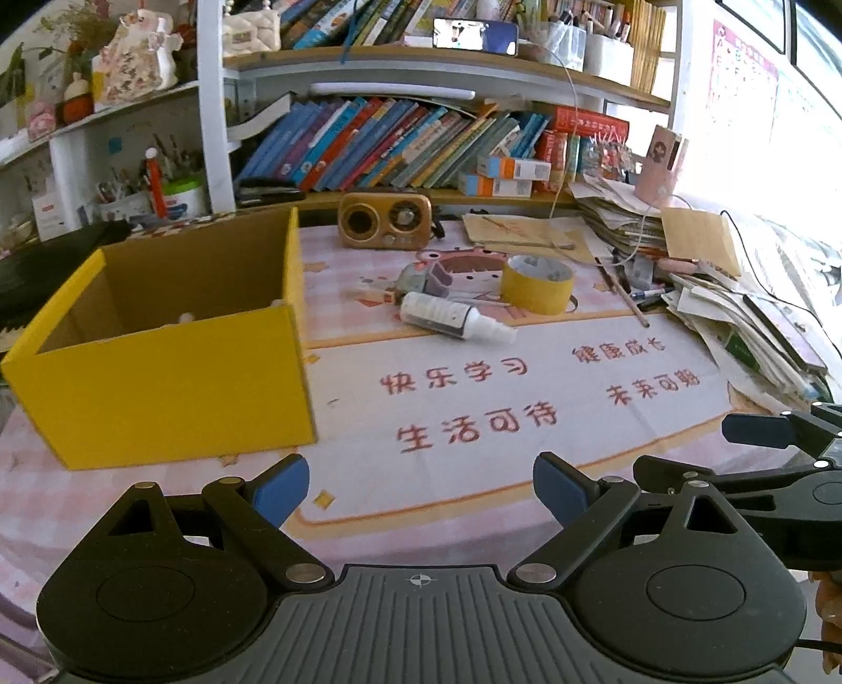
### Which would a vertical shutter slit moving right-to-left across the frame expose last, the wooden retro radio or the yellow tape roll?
the wooden retro radio

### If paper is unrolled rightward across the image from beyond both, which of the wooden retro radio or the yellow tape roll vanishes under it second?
the yellow tape roll

